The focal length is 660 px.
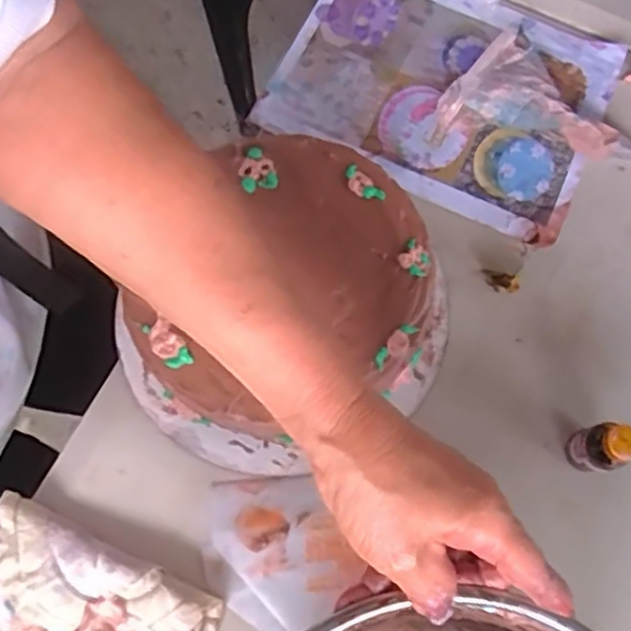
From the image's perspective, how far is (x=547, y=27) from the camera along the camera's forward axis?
57.0cm

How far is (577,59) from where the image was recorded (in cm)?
56.0

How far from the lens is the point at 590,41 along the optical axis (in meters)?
0.564

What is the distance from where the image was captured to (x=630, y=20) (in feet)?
1.855

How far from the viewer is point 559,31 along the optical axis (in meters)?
0.569
